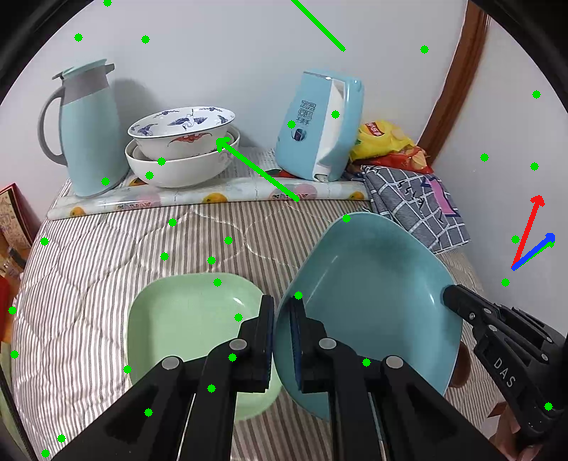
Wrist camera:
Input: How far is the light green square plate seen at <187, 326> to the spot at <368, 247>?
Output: About 18.4 centimetres.
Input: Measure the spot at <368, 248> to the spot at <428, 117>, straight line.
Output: About 64.9 centimetres.
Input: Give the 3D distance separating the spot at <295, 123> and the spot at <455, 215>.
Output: About 41.6 centimetres.
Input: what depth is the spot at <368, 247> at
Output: About 15.8 centimetres.
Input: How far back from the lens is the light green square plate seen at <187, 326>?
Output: About 19.7 centimetres.
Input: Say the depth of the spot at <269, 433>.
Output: About 15.2 centimetres.
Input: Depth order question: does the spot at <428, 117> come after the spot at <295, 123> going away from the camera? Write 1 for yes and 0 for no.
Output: 1
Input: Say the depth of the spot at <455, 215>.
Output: About 38.9 centimetres.
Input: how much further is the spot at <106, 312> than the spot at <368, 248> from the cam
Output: About 2.8 centimetres.
